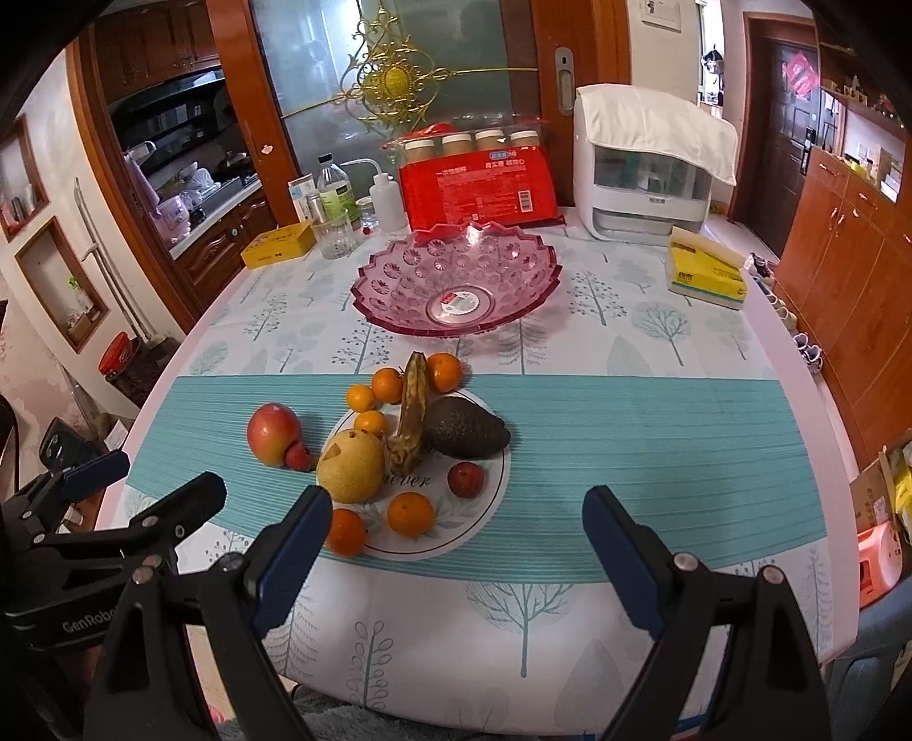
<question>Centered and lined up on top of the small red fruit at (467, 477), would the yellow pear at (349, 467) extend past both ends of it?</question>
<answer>yes</answer>
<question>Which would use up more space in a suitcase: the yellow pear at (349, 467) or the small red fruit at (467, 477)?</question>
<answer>the yellow pear</answer>
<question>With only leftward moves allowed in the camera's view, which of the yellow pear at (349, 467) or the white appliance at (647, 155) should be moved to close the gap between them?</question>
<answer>the white appliance</answer>
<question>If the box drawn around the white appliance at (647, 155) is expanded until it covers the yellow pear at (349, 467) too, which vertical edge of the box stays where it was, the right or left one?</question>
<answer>right</answer>
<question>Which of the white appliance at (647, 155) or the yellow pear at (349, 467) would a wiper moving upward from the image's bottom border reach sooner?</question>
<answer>the yellow pear</answer>
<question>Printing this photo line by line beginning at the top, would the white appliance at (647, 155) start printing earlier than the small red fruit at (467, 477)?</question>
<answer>yes</answer>
